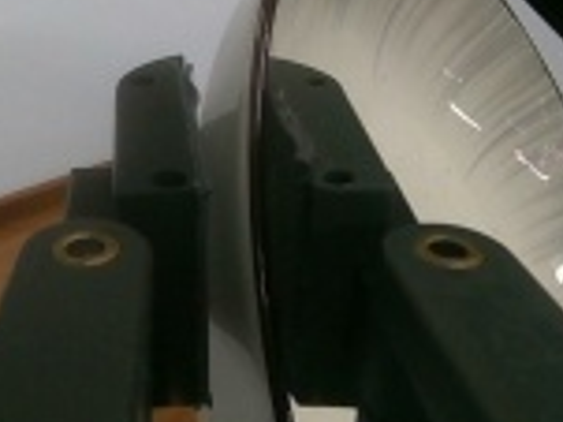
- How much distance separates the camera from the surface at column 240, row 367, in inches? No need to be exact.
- 4 inches.
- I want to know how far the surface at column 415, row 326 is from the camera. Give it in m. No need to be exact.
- 0.07 meters.
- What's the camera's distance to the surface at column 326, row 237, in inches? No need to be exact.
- 3 inches.
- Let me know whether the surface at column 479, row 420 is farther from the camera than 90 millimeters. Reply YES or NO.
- NO.
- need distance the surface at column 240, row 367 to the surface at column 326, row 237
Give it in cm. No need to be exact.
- 2 centimeters.
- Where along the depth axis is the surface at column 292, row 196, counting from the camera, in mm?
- 89 millimeters.
